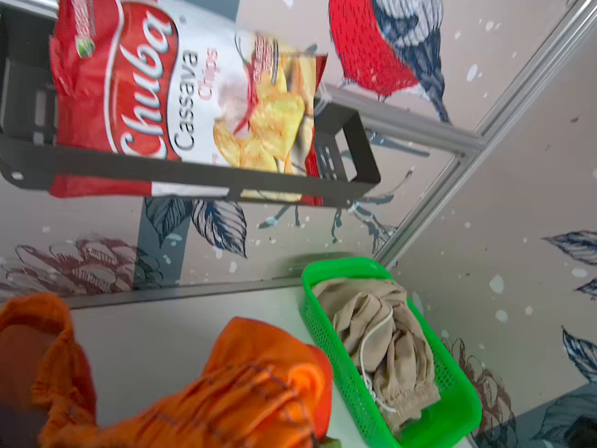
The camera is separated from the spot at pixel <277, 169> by 34.6 cm.
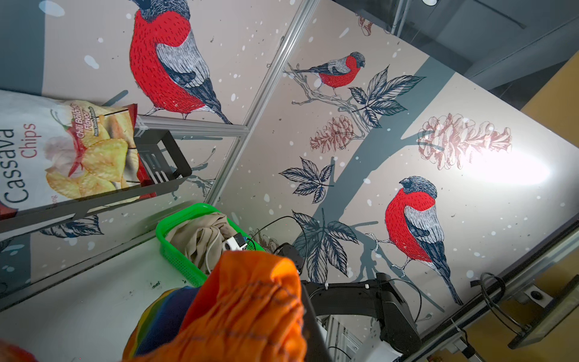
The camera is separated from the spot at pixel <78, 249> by 54.3 cm.
